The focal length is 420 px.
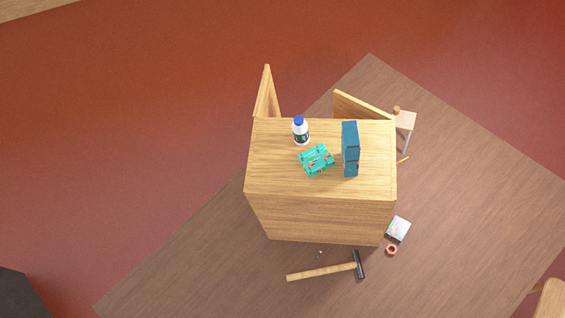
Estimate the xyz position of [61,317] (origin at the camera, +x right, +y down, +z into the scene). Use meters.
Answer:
(-1.291, 0.926, 2.439)

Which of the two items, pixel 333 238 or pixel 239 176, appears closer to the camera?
pixel 333 238

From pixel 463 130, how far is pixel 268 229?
96.8 centimetres

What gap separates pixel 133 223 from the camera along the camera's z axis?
264.7cm

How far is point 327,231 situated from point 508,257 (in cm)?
70.1

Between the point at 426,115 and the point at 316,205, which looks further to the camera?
the point at 426,115

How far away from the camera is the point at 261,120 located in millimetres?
1362

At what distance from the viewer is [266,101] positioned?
4.864 ft

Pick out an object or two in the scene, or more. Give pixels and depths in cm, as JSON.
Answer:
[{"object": "box", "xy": [316, 159], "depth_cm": 124.6}, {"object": "bottle", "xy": [300, 130], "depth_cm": 122.5}, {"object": "hammer", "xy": [332, 269], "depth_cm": 161.9}]

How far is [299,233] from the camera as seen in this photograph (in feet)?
5.265

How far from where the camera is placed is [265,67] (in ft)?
4.769

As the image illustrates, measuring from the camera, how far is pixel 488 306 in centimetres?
152.0

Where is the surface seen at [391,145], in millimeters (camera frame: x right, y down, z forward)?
(332, -41, 1266)

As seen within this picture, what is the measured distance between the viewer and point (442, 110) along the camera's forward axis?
74.54 inches

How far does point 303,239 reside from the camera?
5.497 ft

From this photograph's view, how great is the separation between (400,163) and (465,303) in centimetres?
59.9

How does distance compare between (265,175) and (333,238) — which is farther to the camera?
(333,238)

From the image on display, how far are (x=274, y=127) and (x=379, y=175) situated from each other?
366 mm
